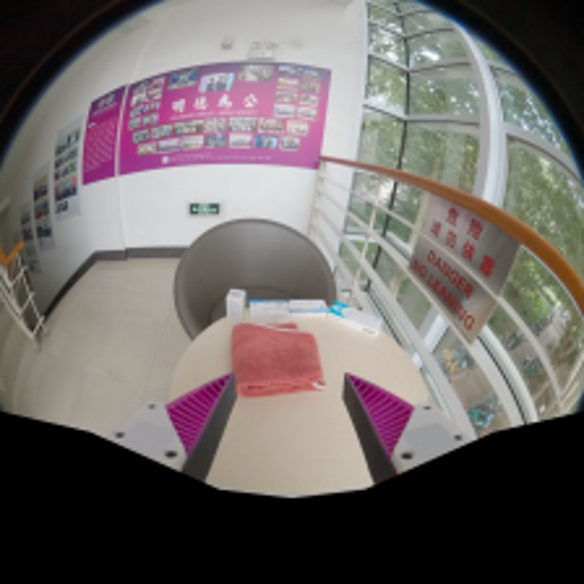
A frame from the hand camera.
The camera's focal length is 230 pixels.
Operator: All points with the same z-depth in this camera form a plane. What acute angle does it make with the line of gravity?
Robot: 35 deg.
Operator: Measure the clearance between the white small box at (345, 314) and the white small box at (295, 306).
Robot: 1.4 centimetres.
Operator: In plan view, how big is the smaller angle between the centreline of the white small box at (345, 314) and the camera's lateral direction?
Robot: 27 deg.
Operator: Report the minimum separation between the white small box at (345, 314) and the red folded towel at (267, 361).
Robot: 13.7 centimetres.
